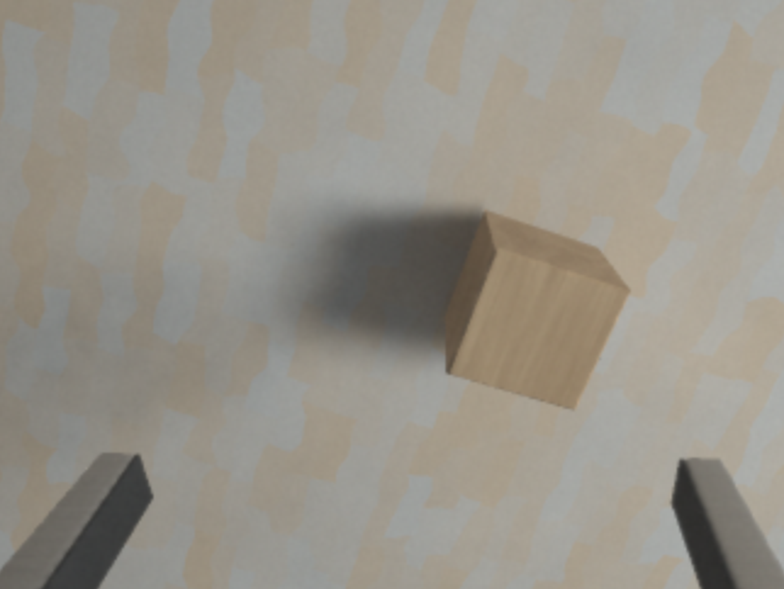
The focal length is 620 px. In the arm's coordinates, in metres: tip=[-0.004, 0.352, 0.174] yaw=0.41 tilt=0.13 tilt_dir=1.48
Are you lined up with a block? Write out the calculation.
Block: at (532, 312)
Where the gripper would land: (420, 319)
Error right in the picture ≈ 0.030 m
Error up in the picture ≈ 0.019 m
Picture right, in the arm's axes = (cos(yaw), sin(yaw)) = (cos(0.41), sin(0.41)) = (0.917, 0.399)
Picture up, in the arm's axes = (-sin(yaw), cos(yaw)) = (-0.399, 0.917)
Move = error right × picture right + error up × picture up = 0.030 × (0.917, 0.399) + 0.019 × (-0.399, 0.917) = (0.020, 0.029) m
Target = tip + move = (-0.004, 0.352) + (0.020, 0.029) = (0.016, 0.381) m
Length of the move = √(0.020² + 0.029²) = 0.035 m
Lined up (within 0.02 m)? 0.035 ≥ 0.02, so no
